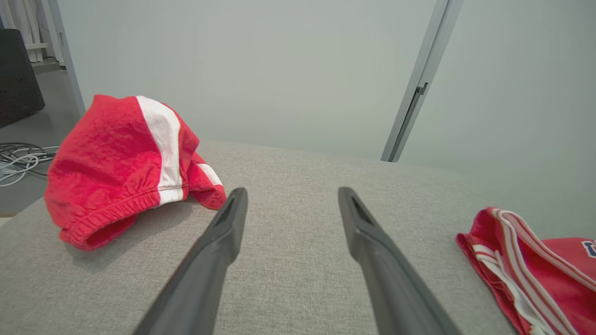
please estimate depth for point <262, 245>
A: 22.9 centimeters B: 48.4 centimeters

A

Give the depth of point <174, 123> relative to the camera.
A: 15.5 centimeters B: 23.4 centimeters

B

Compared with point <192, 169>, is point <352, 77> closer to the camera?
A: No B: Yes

A

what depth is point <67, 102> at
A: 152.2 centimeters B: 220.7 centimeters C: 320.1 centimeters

A

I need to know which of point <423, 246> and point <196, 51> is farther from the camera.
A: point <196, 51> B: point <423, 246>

A

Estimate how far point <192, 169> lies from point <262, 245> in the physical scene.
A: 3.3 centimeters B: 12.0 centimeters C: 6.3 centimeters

B

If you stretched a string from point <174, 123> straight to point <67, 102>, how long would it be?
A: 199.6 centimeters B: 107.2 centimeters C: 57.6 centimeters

A

